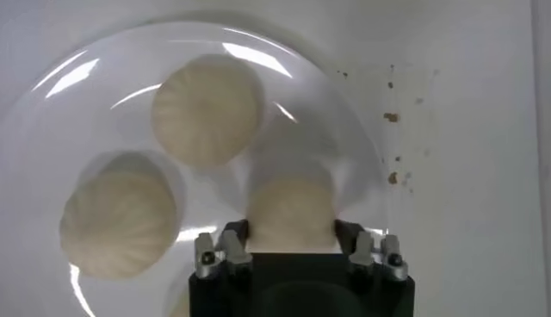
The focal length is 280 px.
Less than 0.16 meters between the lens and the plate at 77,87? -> no
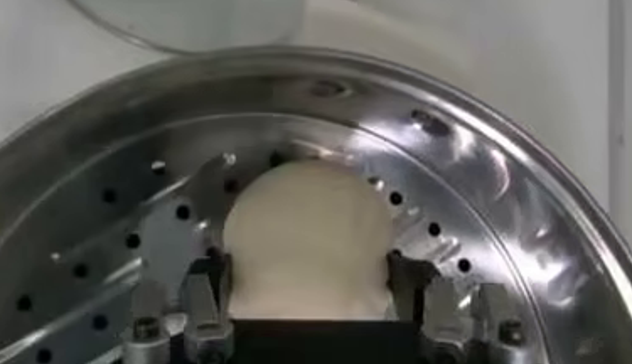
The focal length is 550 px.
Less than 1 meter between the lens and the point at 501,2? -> yes
